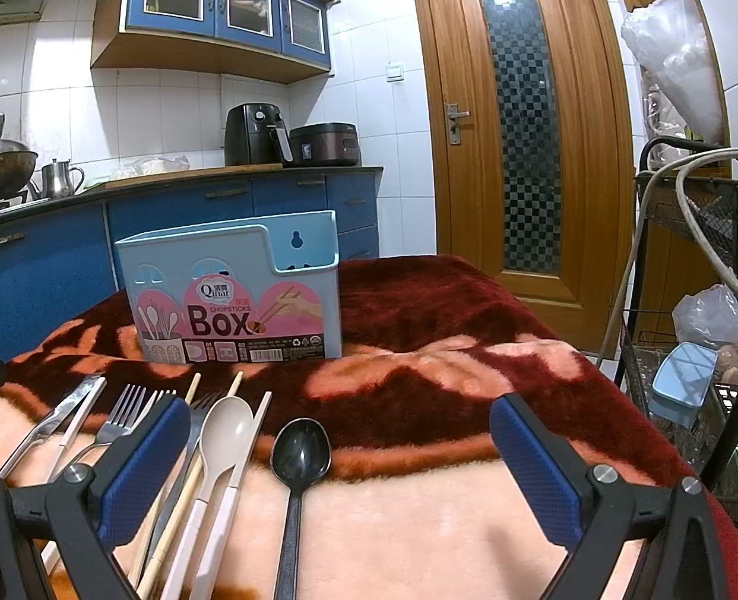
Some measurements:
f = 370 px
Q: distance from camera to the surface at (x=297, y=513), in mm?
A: around 135 millimeters
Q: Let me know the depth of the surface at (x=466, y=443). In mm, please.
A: around 178 millimeters
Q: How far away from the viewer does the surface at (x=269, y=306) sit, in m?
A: around 0.270 meters
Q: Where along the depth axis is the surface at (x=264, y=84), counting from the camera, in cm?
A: around 156.2 centimeters
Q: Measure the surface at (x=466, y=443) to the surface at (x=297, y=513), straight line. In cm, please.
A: around 9.4 centimeters
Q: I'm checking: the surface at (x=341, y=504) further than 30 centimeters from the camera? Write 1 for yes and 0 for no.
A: 0
